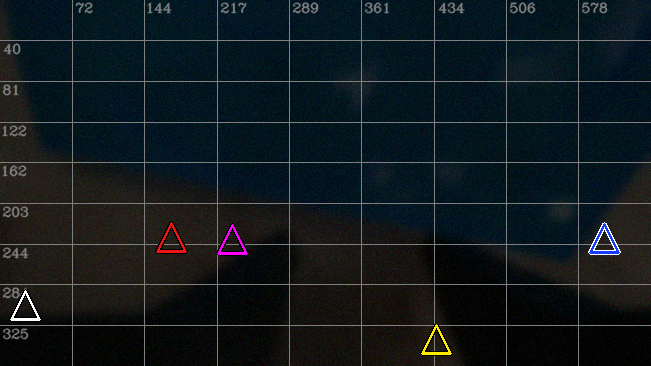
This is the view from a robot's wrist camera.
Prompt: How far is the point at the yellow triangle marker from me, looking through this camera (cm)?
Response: approx. 10.0cm

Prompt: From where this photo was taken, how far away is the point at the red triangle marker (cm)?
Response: approx. 10.7cm

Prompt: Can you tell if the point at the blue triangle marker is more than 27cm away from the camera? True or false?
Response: false

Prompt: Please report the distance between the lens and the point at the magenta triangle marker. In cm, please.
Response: approx. 10.8cm

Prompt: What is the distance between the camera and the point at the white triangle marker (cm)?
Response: approx. 9.7cm

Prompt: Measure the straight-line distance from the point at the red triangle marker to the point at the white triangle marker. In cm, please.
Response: approx. 4.4cm

